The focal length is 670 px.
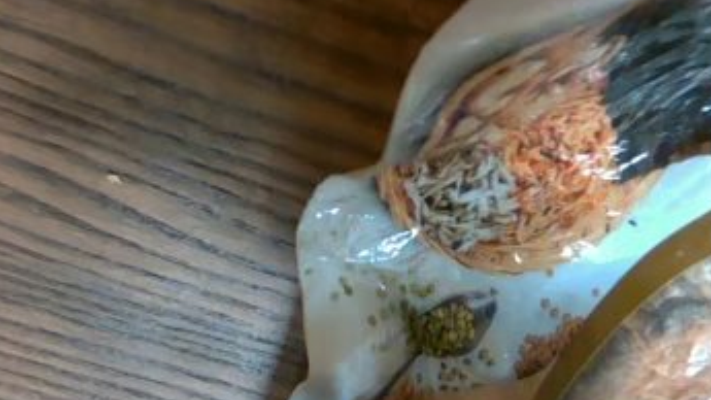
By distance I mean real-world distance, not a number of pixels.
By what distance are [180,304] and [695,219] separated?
0.075m

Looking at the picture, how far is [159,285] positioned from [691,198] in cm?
7.6

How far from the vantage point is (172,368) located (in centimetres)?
10.9

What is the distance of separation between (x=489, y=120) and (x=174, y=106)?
4.1 centimetres

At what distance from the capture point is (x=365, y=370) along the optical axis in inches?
3.79

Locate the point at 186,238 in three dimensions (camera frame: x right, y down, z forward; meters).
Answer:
(-0.025, 0.006, 0.098)

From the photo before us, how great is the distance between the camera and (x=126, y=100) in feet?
0.295

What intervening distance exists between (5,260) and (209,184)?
3.6cm

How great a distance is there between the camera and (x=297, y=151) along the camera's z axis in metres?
0.092

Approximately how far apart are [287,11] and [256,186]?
2.4 centimetres

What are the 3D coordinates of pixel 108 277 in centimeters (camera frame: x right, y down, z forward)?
(-3.8, 1.2, 10.2)

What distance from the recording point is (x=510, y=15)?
81 mm

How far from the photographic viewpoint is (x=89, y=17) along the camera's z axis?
86mm

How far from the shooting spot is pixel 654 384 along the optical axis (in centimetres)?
9.7

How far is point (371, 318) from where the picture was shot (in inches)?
3.76

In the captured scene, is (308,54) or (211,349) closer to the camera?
(308,54)

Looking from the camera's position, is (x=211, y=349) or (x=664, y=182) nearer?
(x=664, y=182)

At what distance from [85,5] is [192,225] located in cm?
3.2

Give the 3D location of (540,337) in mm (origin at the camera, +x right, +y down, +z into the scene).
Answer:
(27, 20, 96)

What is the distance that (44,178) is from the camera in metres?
0.095
